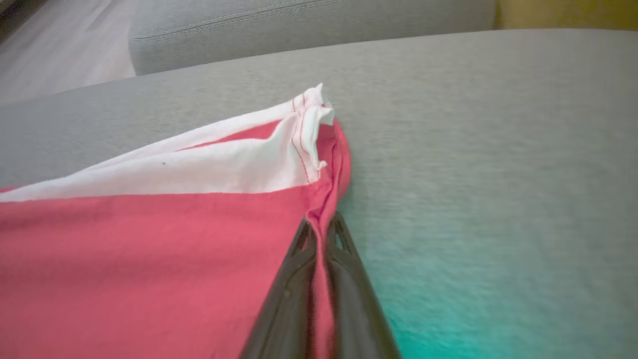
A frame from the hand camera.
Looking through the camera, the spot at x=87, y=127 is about 0.191 meters away.
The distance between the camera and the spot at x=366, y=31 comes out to 0.323 meters.
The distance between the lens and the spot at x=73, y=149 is 0.180 meters.
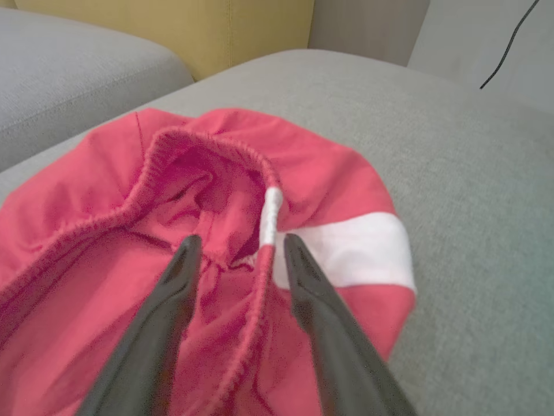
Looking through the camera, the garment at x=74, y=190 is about 0.134 meters away.
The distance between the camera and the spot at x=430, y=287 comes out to 0.157 meters.
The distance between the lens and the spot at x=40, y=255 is 0.115 meters.
